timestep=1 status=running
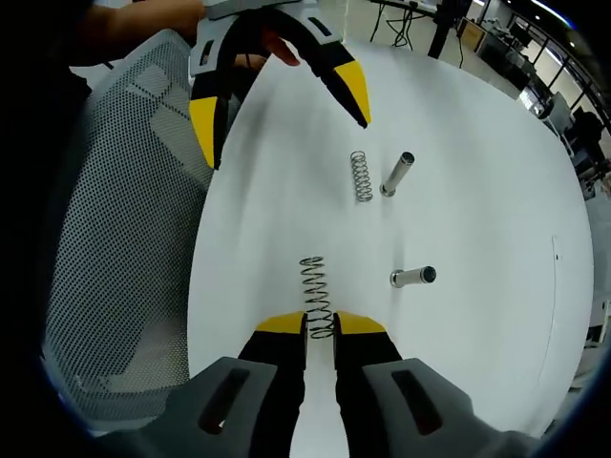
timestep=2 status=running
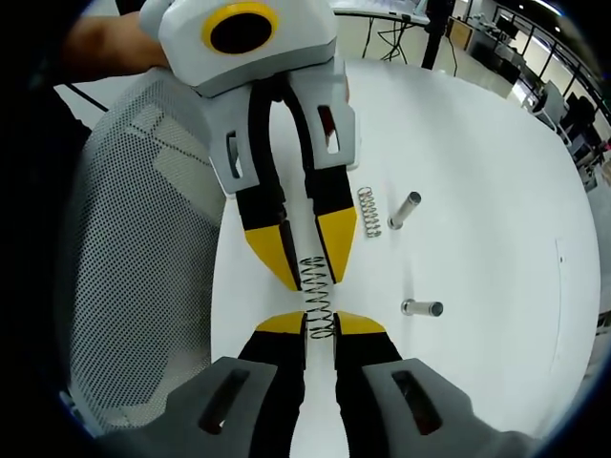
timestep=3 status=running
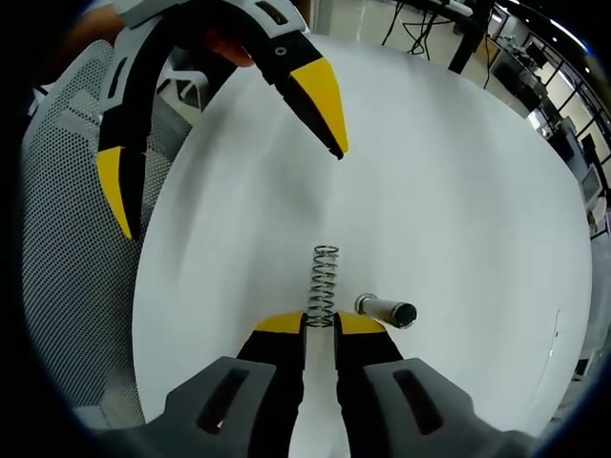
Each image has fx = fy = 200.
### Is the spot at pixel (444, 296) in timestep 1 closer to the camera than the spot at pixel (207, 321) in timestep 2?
yes

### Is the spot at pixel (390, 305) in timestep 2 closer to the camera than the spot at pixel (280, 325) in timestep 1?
no

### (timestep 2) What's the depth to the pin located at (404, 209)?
16.3 cm

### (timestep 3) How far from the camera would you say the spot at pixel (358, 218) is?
14.2 cm

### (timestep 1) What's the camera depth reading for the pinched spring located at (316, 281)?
17.0 cm

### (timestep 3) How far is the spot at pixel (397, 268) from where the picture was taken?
13.1 cm

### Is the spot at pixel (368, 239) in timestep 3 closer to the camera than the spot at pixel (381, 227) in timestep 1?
yes

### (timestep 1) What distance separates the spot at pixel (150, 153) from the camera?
15.9 cm

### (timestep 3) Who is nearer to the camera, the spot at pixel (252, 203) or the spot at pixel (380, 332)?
the spot at pixel (380, 332)

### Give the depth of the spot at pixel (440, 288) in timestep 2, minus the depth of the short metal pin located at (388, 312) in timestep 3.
9.5 cm

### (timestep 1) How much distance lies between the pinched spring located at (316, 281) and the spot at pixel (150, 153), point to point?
22.3 cm

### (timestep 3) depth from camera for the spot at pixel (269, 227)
13.9 cm

